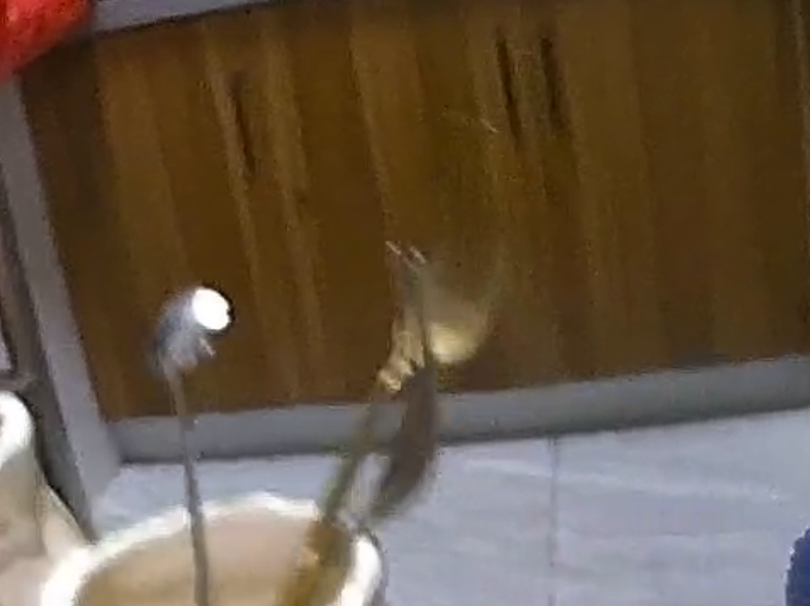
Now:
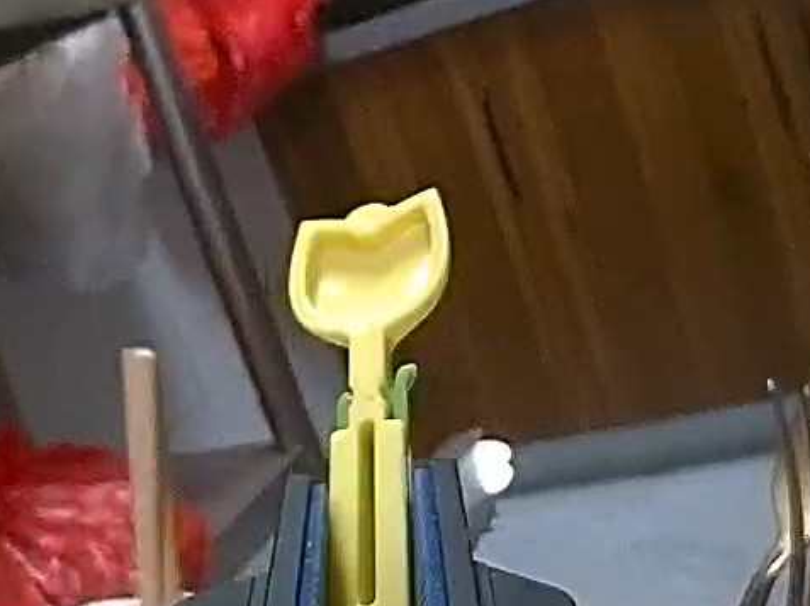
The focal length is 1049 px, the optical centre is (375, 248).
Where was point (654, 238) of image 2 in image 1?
[379, 230]
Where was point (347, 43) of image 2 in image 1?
[116, 12]
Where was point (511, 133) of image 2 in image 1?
[257, 116]
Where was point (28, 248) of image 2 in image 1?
out of view
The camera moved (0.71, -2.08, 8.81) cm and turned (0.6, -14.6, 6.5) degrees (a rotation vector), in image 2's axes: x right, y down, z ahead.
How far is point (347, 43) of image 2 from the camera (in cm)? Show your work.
In image 1: (116, 12)
Lens distortion: too large to triangulate
Depth ≈ 151.9 cm
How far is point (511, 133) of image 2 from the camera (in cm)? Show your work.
In image 1: (257, 116)
Lens distortion: small
Without the rotation = (257, 116) rotated by (-0.6, 14.6, -6.5) degrees = (512, 126)
Disparity in y = 126 - 133 = -7 px, too small to triangulate
Depth ≈ 148.4 cm
